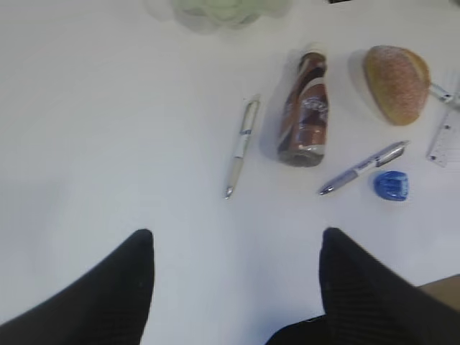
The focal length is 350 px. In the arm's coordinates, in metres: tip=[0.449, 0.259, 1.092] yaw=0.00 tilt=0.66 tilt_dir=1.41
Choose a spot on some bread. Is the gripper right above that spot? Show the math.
Bread: at (398, 78)
Spot straight below the gripper: (201, 259)
Gap right in the picture ≈ 0.238 m
Gap up in the picture ≈ 0.221 m
Picture right, in the arm's axes = (cos(yaw), sin(yaw)) = (cos(0.00), sin(0.00)) = (1.000, 0.000)
Picture up, in the arm's axes = (-sin(yaw), cos(yaw)) = (0.000, 1.000)
Move = gap right × picture right + gap up × picture up = 0.238 × (1.000, 0.000) + 0.221 × (0.000, 1.000) = (0.238, 0.221) m
Goal = tip + move = (0.449, 0.259) + (0.238, 0.221) = (0.687, 0.480) m
Distance to move = √(0.238² + 0.221²) = 0.325 m
Lined up (within 0.02 m)? 0.325 ≥ 0.02, so no
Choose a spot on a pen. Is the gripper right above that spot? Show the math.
Pen: at (395, 150)
Spot straight below the gripper: (201, 259)
Gap right in the picture ≈ 0.255 m
Gap up in the picture ≈ 0.143 m
Picture right, in the arm's axes = (cos(yaw), sin(yaw)) = (cos(0.00), sin(0.00)) = (1.000, 0.000)
Picture up, in the arm's axes = (-sin(yaw), cos(yaw)) = (0.000, 1.000)
Move = gap right × picture right + gap up × picture up = 0.255 × (1.000, 0.000) + 0.143 × (0.000, 1.000) = (0.255, 0.143) m
Goal = tip + move = (0.449, 0.259) + (0.255, 0.143) = (0.704, 0.402) m
Distance to move = √(0.255² + 0.143²) = 0.292 m
Lined up (within 0.02 m)? 0.292 ≥ 0.02, so no
